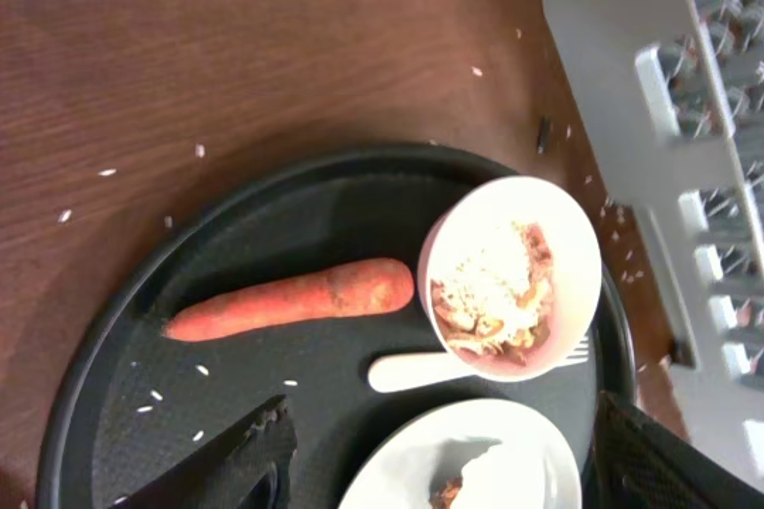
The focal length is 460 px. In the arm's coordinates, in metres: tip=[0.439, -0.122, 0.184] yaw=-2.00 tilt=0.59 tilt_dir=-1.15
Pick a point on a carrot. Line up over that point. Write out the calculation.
Carrot: at (364, 289)
Where the gripper would land: (323, 309)
Offset right in the picture ≈ 0.021 m
Offset up in the picture ≈ 0.011 m
Picture right, in the arm's axes = (cos(yaw), sin(yaw)) = (cos(-2.00), sin(-2.00)) = (-0.416, -0.909)
Picture up, in the arm's axes = (-sin(yaw), cos(yaw)) = (0.909, -0.416)
Move = offset right × picture right + offset up × picture up = 0.021 × (-0.416, -0.909) + 0.011 × (0.909, -0.416) = (0.001, -0.024) m
New position = tip + move = (0.439, -0.122) + (0.001, -0.024) = (0.440, -0.146) m
Length of the move = √(0.001² + (-0.024)²) = 0.024 m
Lined up already (within 0.02 m)? 0.024 ≥ 0.02, so no
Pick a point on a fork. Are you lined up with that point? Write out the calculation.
Fork: at (401, 372)
Where the gripper would land: (323, 309)
Offset right in the picture ≈ 0.051 m
Offset up in the picture ≈ -0.045 m
Picture right, in the arm's axes = (cos(yaw), sin(yaw)) = (cos(-2.00), sin(-2.00)) = (-0.416, -0.909)
Picture up, in the arm's axes = (-sin(yaw), cos(yaw)) = (0.909, -0.416)
Move = offset right × picture right + offset up × picture up = 0.051 × (-0.416, -0.909) + (-0.045) × (0.909, -0.416) = (-0.062, -0.028) m
New position = tip + move = (0.439, -0.122) + (-0.062, -0.028) = (0.377, -0.150) m
Length of the move = √((-0.062)² + (-0.028)²) = 0.068 m
Lined up (within 0.02 m)? 0.068 ≥ 0.02, so no
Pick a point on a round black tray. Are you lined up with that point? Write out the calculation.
Round black tray: at (351, 205)
Where the gripper would land: (323, 309)
Offset right in the picture ≈ 0.019 m
Offset up in the picture ≈ 0.058 m
Picture right, in the arm's axes = (cos(yaw), sin(yaw)) = (cos(-2.00), sin(-2.00)) = (-0.416, -0.909)
Picture up, in the arm's axes = (-sin(yaw), cos(yaw)) = (0.909, -0.416)
Move = offset right × picture right + offset up × picture up = 0.019 × (-0.416, -0.909) + 0.058 × (0.909, -0.416) = (0.045, -0.041) m
New position = tip + move = (0.439, -0.122) + (0.045, -0.041) = (0.484, -0.163) m
Length of the move = √(0.045² + (-0.041)²) = 0.061 m
Lined up (within 0.02 m)? 0.061 ≥ 0.02, so no
